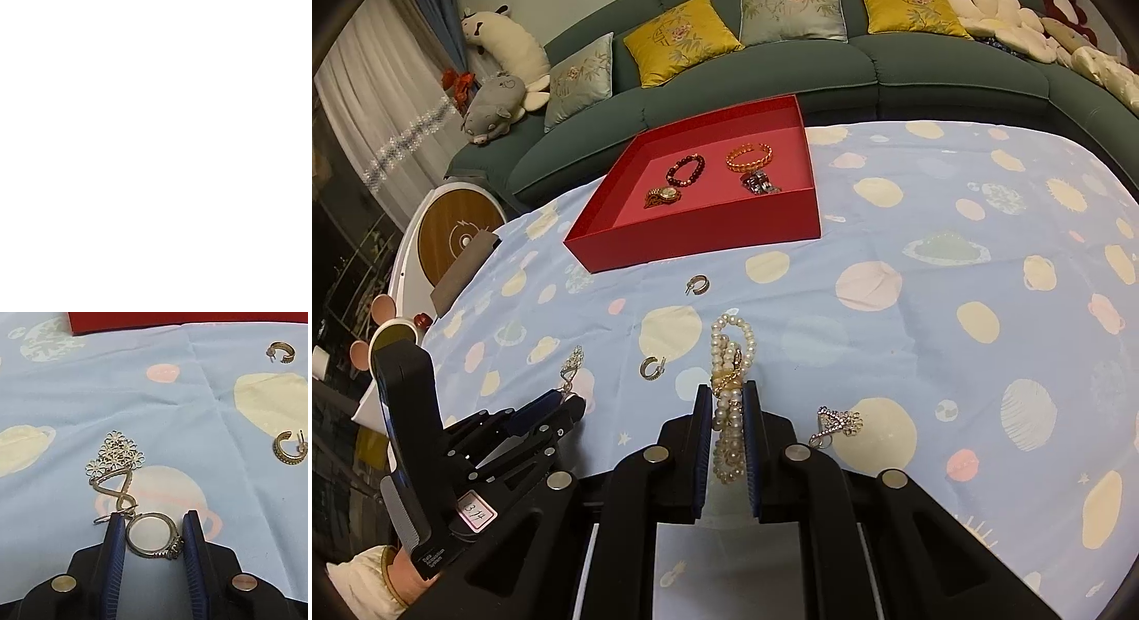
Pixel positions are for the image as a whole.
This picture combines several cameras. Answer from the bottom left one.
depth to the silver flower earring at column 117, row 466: 146 millimeters
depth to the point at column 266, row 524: 129 millimeters
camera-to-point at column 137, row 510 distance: 134 millimeters
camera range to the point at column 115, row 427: 158 millimeters
